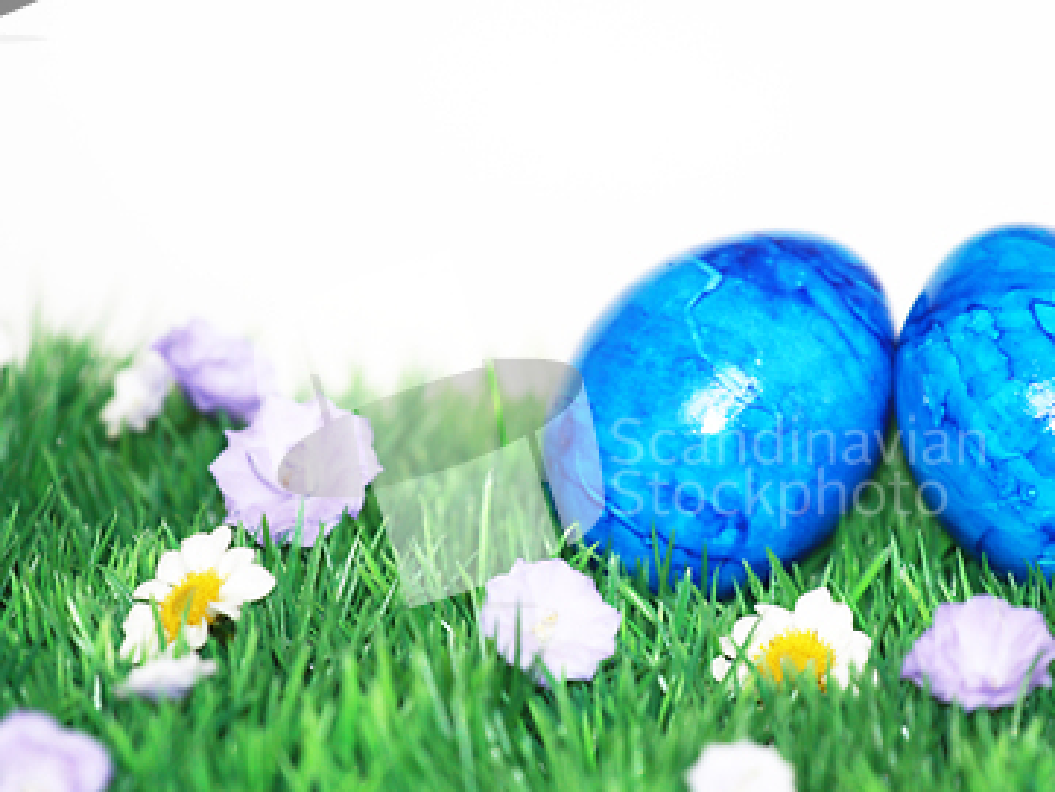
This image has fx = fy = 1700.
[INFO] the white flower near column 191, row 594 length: 2.5 cm
